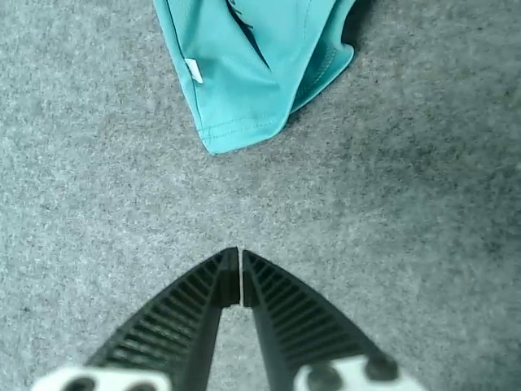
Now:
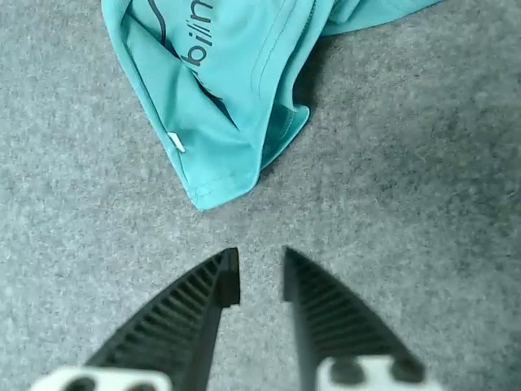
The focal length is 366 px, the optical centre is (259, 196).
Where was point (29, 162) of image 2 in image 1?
[18, 77]
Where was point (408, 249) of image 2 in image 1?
[437, 222]
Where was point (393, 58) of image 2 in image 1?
[456, 4]
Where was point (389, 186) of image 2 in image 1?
[428, 152]
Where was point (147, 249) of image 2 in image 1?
[147, 190]
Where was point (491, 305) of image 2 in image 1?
[517, 291]
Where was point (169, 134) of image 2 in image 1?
[187, 61]
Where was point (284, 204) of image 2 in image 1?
[306, 158]
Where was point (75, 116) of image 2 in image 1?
[75, 29]
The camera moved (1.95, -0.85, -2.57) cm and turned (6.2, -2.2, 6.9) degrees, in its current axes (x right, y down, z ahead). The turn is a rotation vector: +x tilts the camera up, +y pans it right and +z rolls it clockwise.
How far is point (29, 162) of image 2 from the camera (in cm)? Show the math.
In image 1: (18, 77)
Lens distortion: small
Corrected for the turn = (18, 77) rotated by (-6.2, 2.2, -6.9) degrees = (34, 149)
Disparity in y = 149 − 162 = -13 px
Pixels from centre = 149 − 196 = -47 px
Depth = (focal length × move down − pixels from centre × move ahead) / disparity = (366 × (-0.85) − (-47) × (-2.57)) / (-13) = (-311.1 − 120.79) / (-13) = -431.89 / (-13) = 33.2 cm
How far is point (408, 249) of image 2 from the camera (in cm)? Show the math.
In image 1: (437, 222)
Lens distortion: small
Corrected for the turn = (437, 222) rotated by (-6.2, 2.2, -6.9) degrees = (461, 240)
Disparity in x = 461 − 408 = 53 px
Pixels from centre = 461 − 259 = 202 px
Depth = (focal length × move right − pixels from centre × move ahead) / disparity = (366 × 1.95 − 202 × (-2.57)) / 53 = (713.7 − (-519.14)) / 53 = 1232.84 / 53 = 23.3 cm
